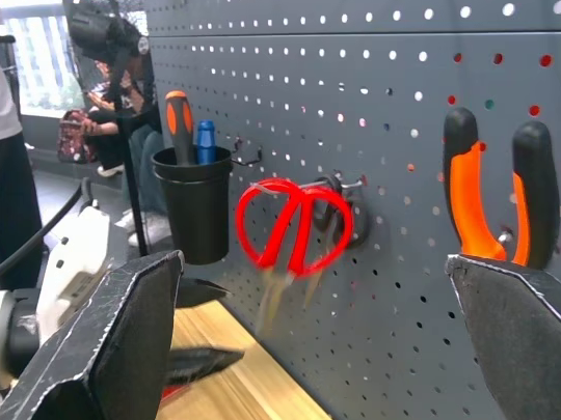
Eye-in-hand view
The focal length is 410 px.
Along the camera's viewing axis, point [323, 44] is 31.6cm out.
Comparing how far point [292, 354] and point [511, 267] are from the camera, the nearer is point [511, 267].
The camera sees point [222, 154] at a depth of 41.8cm.
The camera sees point [4, 162] at a depth of 98.8cm.
Seen from the camera, point [323, 232] lies at a depth of 36.1cm.
From the lens, point [327, 291] is about 39.7cm away.
